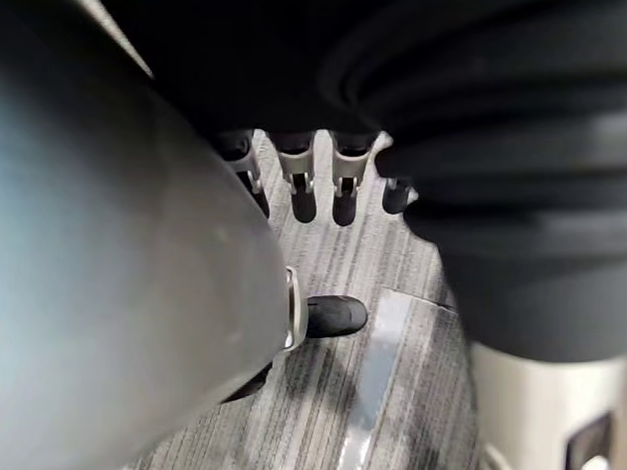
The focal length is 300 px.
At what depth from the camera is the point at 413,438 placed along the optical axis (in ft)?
1.537

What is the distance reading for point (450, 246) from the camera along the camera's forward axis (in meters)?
0.063

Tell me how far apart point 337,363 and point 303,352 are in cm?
6.2

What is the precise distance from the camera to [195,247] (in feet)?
0.293

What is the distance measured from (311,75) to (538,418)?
8.8cm

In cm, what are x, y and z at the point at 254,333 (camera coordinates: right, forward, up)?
(-2.3, 11.7, -3.8)

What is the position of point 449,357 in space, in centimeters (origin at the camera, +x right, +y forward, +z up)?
(22.5, 48.6, -20.3)

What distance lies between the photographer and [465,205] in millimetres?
60

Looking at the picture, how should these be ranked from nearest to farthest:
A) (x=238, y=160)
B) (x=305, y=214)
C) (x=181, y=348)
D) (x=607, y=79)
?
1. (x=607, y=79)
2. (x=181, y=348)
3. (x=238, y=160)
4. (x=305, y=214)

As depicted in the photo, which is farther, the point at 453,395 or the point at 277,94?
the point at 453,395

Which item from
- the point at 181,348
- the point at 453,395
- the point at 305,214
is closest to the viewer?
the point at 181,348

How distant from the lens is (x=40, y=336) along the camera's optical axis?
0.191ft

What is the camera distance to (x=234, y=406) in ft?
1.637

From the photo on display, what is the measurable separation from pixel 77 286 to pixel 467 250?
0.080m

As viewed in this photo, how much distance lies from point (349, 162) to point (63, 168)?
10.9 centimetres

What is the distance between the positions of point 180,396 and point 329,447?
495 millimetres

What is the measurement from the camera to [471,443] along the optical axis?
462 millimetres

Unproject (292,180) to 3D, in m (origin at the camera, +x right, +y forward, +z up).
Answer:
(-0.011, 0.164, 0.030)

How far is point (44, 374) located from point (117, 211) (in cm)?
3.5

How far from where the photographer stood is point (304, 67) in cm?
6.4

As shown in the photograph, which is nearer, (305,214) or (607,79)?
(607,79)

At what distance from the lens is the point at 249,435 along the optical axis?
1.612 feet
